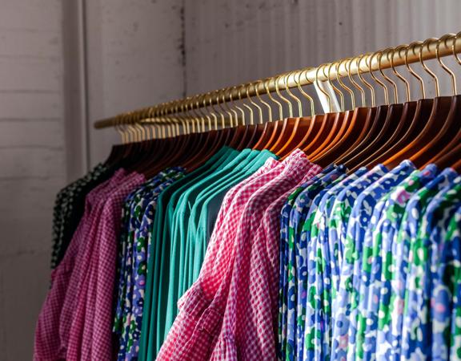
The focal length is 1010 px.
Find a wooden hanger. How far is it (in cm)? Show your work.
Location: (430, 123)
Opposite edges: (411, 159), (432, 38)
Size in the image = √((432 - 411)² + (159 - 38)²) = 123 px
Physical size ≈ 16.2 cm
Distance from the camera = focal length × physical size / size in the image = 1010 × 16.2 / 123 = 133.0 cm
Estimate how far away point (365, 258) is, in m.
1.235
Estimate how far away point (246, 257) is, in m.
1.453
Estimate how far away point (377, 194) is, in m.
1.271
